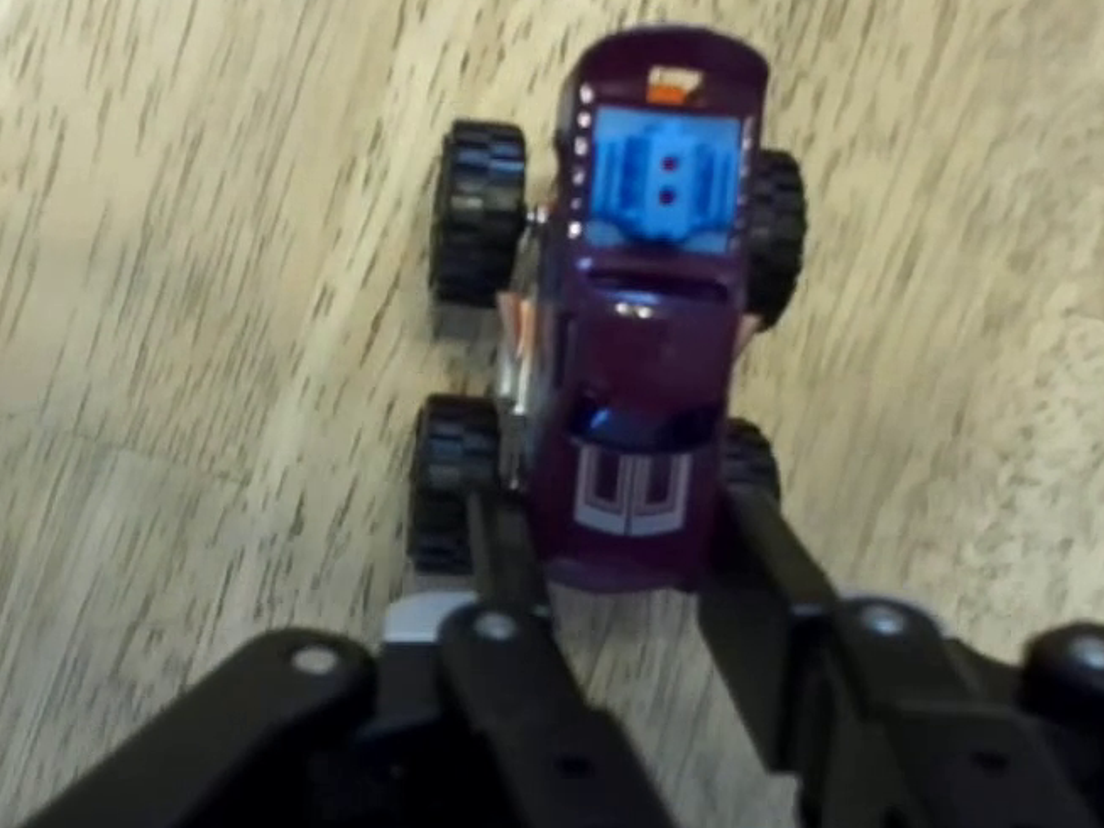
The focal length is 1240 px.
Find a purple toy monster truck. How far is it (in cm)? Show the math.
Pixel: (639, 272)
Edge pixels: (582, 588), (639, 28)
Size in pixels = sqrt((639 - 582)**2 + (588 - 28)**2) = 563 px
True size ~ 7.0 cm
Distance from the camera = focal length * true size / size in pixels = 1240 * 7.0 / 563 = 15.4 cm
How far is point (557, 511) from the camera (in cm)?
15.6
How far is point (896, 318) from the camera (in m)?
0.213
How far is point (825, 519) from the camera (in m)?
0.216
